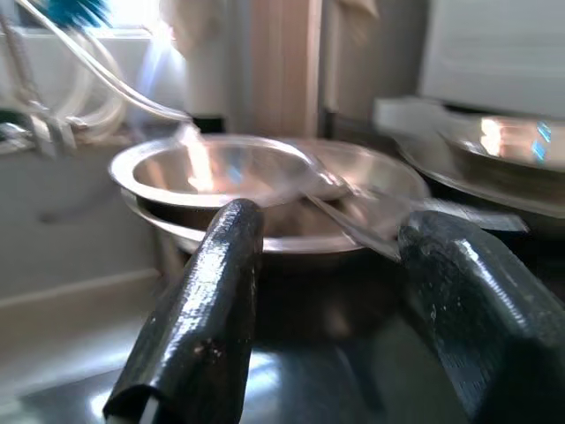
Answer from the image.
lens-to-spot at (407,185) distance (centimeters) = 23.2
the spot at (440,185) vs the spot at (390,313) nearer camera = spot at (390,313)
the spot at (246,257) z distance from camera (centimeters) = 7.2
